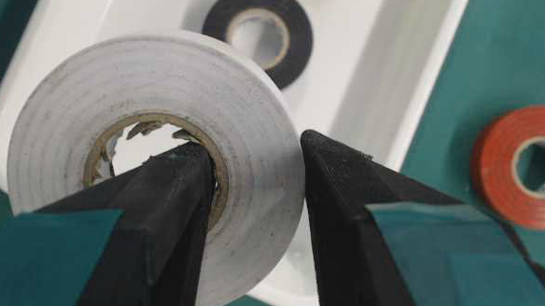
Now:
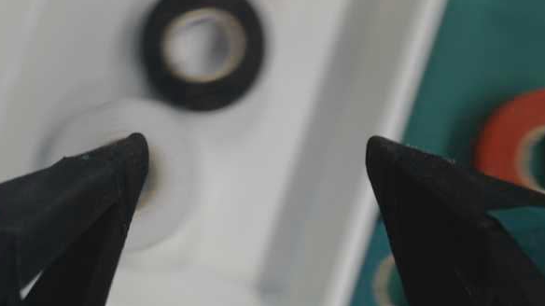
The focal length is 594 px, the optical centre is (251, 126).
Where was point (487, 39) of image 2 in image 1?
[496, 58]
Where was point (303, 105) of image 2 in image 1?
[334, 99]
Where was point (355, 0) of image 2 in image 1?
[386, 13]
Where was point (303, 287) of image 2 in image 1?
hidden
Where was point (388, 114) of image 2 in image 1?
[408, 113]
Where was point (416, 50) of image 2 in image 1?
[436, 62]
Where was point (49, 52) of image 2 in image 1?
[121, 32]
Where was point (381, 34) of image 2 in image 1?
[406, 45]
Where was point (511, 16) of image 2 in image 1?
[519, 40]
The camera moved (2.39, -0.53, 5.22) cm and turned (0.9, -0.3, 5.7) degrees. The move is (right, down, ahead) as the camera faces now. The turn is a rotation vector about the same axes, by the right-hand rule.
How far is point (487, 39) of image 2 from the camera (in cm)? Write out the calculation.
Match in image 1: (496, 58)
Lens distortion: small
Without the rotation = (496, 58) rotated by (-0.9, 0.3, -5.7) degrees = (492, 43)
Disparity in x = 492 - 487 = 5 px, too small to triangulate
Depth ≈ 31.5 cm
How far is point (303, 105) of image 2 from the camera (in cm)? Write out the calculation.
Match in image 1: (334, 99)
Lens distortion: small
Without the rotation = (334, 99) rotated by (-0.9, 0.3, -5.7) degrees = (334, 100)
Disparity in x = 334 - 303 = 31 px
Pixels from centre = 334 - 251 = 83 px
Depth = (focal length * move right - pixels from centre * move ahead) / disparity = (594 * 2.39 - 83 * 5.22) / 31 = (1419.66 - 433.26) / 31 = 986.4 / 31 = 31.8 cm
